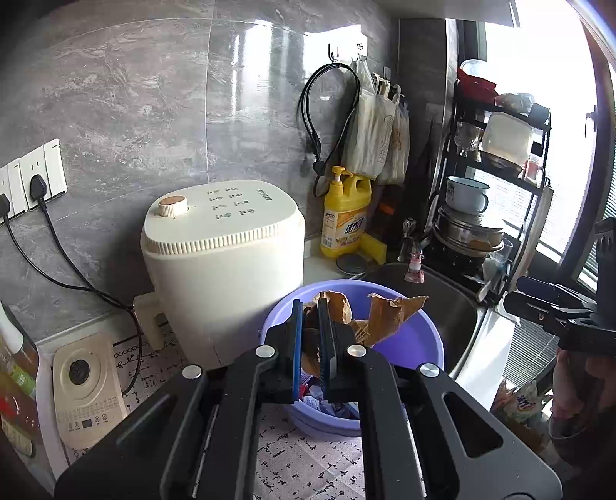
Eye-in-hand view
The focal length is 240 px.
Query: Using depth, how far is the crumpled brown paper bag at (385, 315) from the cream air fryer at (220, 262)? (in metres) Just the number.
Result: 0.154
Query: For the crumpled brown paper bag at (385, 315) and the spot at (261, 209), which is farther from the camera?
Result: spot at (261, 209)
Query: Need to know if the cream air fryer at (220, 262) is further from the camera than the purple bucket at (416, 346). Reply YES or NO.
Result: NO
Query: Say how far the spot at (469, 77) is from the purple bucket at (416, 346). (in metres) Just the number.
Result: 0.618
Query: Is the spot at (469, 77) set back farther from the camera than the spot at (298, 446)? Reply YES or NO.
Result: YES
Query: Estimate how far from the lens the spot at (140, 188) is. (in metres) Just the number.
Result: 0.309
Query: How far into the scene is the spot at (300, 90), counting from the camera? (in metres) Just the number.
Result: 0.420
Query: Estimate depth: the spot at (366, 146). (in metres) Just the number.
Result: 0.522
